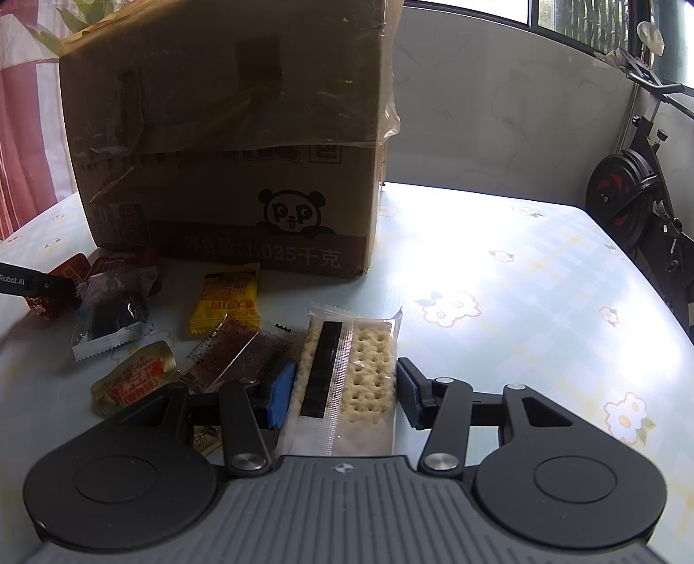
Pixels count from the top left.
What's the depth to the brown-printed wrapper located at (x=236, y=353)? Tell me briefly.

I'd say 6.6 inches.

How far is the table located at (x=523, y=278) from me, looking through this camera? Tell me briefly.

Maybe 9.6 inches.

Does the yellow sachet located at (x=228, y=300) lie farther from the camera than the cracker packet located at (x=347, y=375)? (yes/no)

Yes

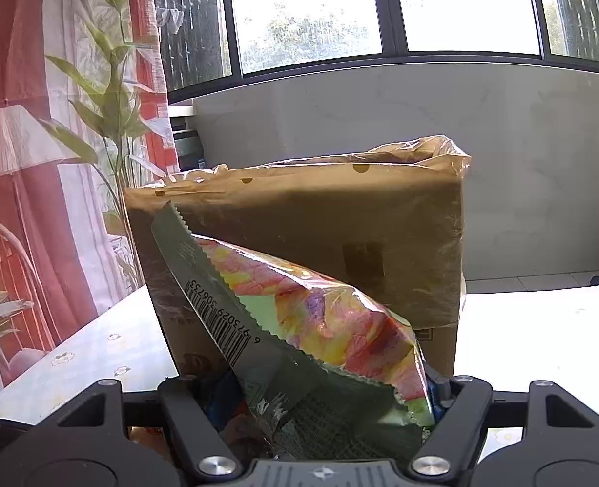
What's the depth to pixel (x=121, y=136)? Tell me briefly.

I'd say 28.8 inches.

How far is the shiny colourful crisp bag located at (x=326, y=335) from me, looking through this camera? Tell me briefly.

Maybe 4.1 inches.

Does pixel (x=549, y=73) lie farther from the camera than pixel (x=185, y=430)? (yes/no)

Yes

